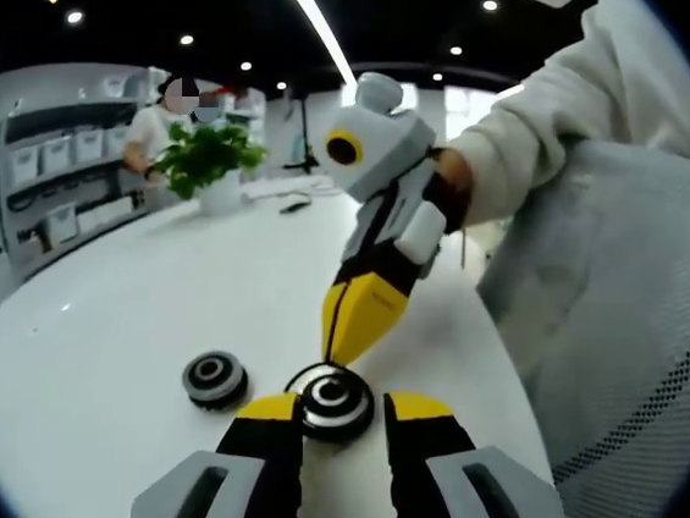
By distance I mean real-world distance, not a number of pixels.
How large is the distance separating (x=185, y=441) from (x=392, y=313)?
0.467 ft

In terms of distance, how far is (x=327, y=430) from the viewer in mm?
106

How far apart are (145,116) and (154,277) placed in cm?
130.0

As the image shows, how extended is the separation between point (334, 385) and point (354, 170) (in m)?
0.14

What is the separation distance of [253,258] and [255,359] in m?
0.21

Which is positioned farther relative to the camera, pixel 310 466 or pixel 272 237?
pixel 272 237

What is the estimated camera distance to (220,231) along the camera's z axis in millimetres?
522

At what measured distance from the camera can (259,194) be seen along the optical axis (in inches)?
39.14

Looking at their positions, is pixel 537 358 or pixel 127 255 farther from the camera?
pixel 127 255

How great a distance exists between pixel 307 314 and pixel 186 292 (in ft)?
0.54

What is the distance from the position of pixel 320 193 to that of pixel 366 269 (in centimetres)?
83.1

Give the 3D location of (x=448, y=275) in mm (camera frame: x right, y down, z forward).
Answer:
(121, 18, 285)

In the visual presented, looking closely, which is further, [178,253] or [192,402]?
[178,253]

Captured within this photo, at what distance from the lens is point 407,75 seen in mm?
4211

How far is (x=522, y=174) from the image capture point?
193 millimetres

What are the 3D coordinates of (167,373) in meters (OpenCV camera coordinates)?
(-0.135, 0.085, 0.150)

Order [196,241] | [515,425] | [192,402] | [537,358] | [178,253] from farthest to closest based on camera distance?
[196,241] → [178,253] → [537,358] → [192,402] → [515,425]

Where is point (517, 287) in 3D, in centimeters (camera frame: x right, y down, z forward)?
(17.9, 2.7, 22.6)

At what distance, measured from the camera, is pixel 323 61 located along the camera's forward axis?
3.71 meters

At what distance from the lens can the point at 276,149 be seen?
15.615ft

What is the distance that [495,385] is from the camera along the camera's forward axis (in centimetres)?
13.6

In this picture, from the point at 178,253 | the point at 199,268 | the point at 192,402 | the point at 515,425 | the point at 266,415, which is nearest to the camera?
the point at 266,415

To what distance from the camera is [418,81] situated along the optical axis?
4.25 meters
